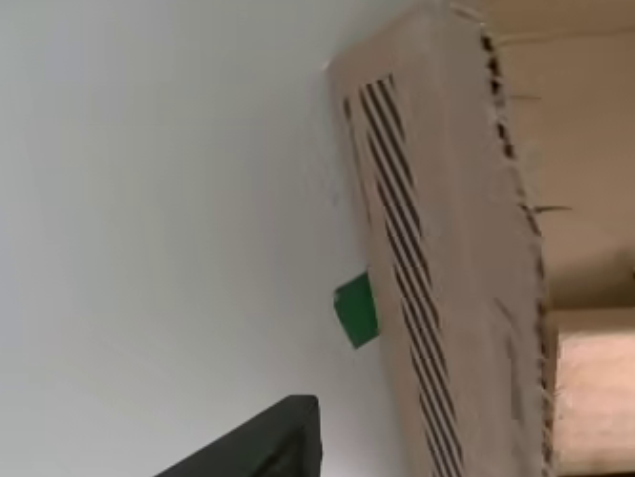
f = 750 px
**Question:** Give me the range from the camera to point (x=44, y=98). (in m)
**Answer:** About 0.269 metres.

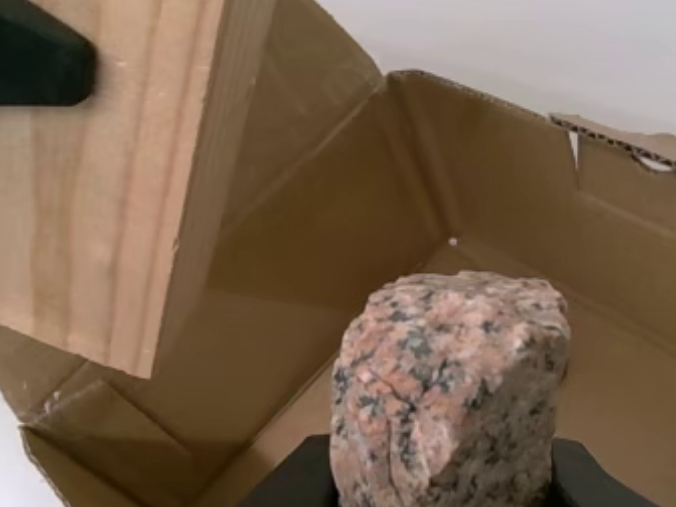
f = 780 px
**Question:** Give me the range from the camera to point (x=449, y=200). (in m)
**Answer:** About 0.346 metres.

